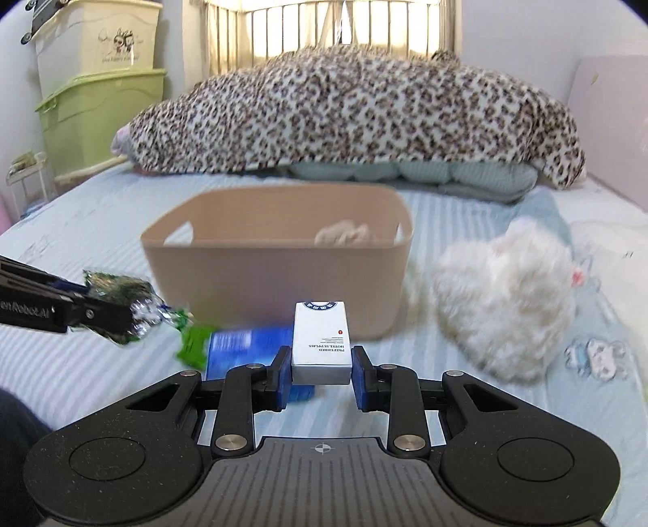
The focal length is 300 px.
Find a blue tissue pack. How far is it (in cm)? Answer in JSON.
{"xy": [251, 345], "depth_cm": 26.3}
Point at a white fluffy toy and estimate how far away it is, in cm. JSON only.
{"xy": [506, 300], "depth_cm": 24.6}
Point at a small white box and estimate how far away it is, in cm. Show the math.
Position in the image: (322, 345)
Opposite edges: (292, 344), (349, 343)
Size in the image = sqrt((349 - 292)^2 + (344 - 343)^2) = 57 px
Physical size: about 2.4 cm
Distance = focal length * physical size / size in the image = 300 * 2.4 / 57 = 12.6 cm
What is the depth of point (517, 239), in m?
0.302
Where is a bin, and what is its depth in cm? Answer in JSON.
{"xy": [279, 280], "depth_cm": 27.3}
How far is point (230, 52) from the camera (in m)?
1.549
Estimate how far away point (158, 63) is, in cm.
121.0
